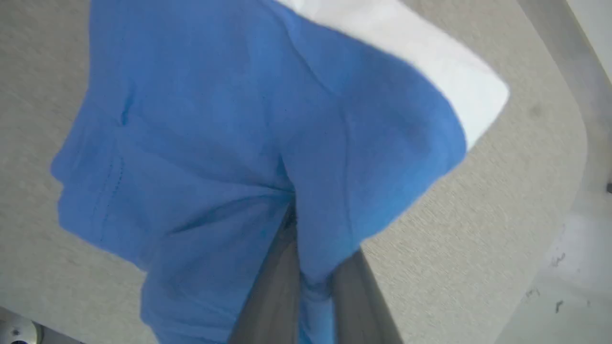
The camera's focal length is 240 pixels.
farther item, the surface at x=490, y=239 vs the surface at x=49, y=190: surface at x=490, y=239
sensor-to-surface at x=531, y=78 distance (m): 0.237
the surface at x=75, y=99 observed depth (m): 0.125
camera range to the surface at x=457, y=309 (m): 0.220
distance between the surface at x=75, y=99 and the surface at x=49, y=190 (m): 0.055
camera-to-surface at x=69, y=12 distance (m): 0.119
range the surface at x=531, y=78 to the surface at x=457, y=309 (m): 0.246
